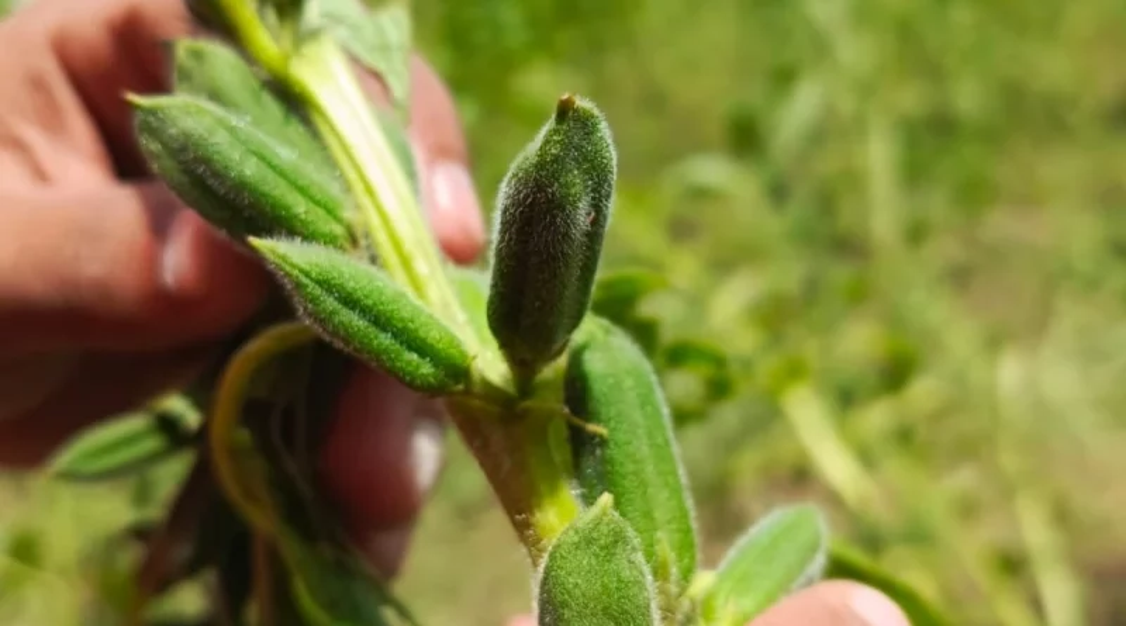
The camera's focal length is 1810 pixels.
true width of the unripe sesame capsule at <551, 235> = 0.9 cm
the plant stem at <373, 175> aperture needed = 0.5 cm
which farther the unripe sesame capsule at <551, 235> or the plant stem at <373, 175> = The plant stem
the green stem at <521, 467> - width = 0.8 cm
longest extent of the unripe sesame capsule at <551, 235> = 2.4 cm
